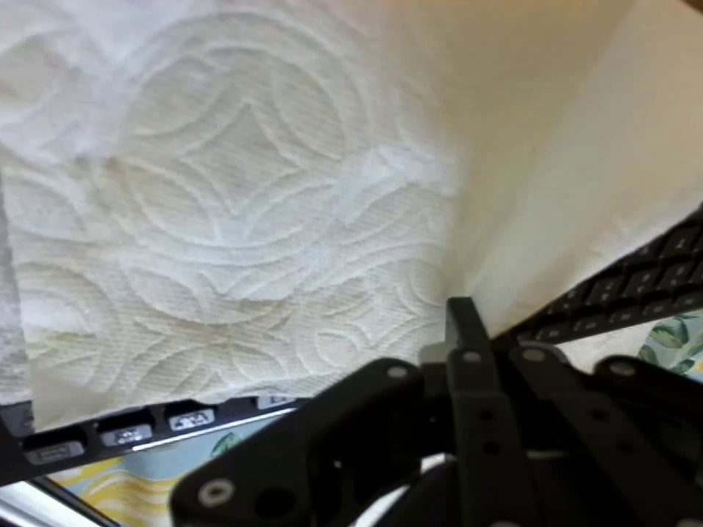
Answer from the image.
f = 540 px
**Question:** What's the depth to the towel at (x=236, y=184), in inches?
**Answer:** 5.1 in

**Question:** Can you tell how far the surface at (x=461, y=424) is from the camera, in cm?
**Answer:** 9.4 cm

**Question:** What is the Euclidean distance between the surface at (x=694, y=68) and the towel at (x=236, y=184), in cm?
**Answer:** 12.8 cm

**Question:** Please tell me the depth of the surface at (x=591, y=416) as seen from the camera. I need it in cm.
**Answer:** 9.5 cm

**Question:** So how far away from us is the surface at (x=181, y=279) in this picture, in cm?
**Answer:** 13.8 cm

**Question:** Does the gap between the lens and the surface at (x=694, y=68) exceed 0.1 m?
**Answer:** Yes

